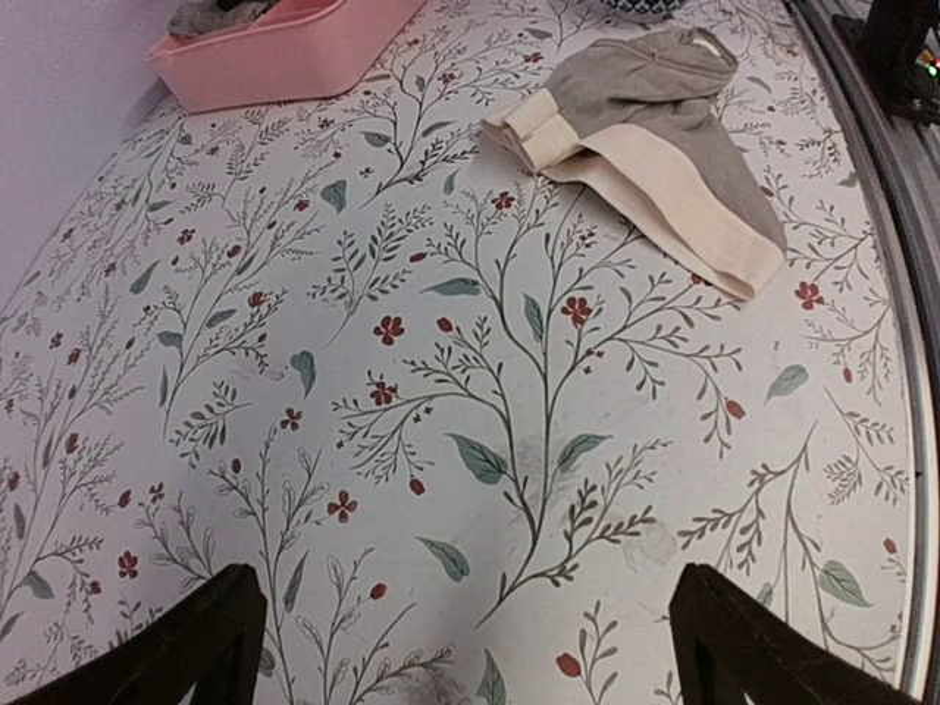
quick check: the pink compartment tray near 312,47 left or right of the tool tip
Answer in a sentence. The lateral correction needed for the pink compartment tray near 312,47 is to the left.
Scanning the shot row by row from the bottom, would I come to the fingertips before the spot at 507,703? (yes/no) No.
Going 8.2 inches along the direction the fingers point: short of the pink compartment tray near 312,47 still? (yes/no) yes
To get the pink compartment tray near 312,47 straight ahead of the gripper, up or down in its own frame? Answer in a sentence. In the tool frame, the vertical direction toward the pink compartment tray near 312,47 is up.
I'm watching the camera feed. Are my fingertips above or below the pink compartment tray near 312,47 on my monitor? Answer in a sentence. The fingertips appear below the pink compartment tray near 312,47 in the image.
